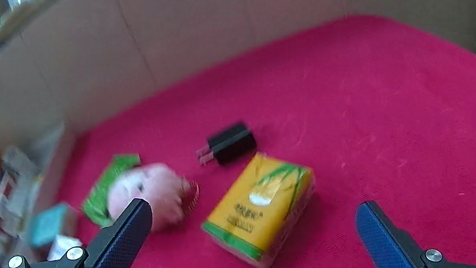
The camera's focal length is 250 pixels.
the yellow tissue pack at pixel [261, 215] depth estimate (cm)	15.1
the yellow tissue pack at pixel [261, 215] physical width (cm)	5.2
